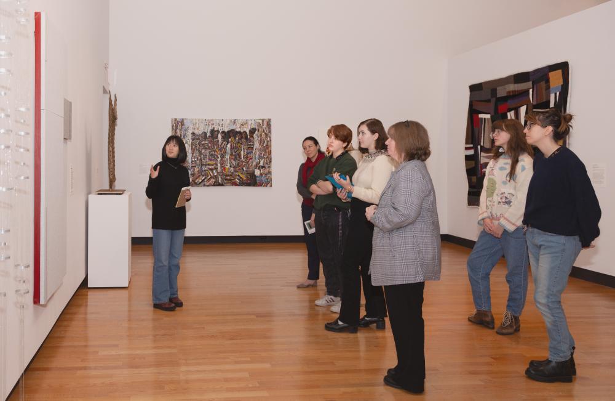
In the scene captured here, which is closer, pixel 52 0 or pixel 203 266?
pixel 52 0

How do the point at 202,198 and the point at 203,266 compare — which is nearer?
the point at 203,266

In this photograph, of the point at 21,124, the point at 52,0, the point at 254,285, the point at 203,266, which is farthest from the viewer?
the point at 203,266

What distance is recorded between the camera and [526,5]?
11234 mm

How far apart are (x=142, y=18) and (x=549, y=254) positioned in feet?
27.9

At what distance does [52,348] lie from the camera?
4473mm

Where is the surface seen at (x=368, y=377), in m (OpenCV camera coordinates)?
(0.40, 1.16, 3.95)

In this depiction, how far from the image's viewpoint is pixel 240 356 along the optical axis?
4.39 m

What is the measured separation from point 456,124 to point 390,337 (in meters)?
6.70

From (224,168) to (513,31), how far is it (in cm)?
596

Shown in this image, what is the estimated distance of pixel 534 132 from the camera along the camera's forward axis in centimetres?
398

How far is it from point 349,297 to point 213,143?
624 centimetres

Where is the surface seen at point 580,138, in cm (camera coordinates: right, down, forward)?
(344, -78, 761)

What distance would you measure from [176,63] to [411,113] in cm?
433

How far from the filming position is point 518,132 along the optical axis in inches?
197

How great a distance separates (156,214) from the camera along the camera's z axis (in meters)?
5.67

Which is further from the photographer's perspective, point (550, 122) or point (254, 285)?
point (254, 285)

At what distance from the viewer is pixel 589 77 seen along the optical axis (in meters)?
7.46

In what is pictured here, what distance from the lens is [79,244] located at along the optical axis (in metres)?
6.36

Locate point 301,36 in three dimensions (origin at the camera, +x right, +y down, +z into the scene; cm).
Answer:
(-10, -293, 1073)

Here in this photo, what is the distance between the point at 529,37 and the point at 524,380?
20.4 ft

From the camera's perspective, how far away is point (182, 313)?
566 cm

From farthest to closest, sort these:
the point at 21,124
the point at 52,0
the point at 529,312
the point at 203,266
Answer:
the point at 203,266 > the point at 529,312 > the point at 52,0 > the point at 21,124
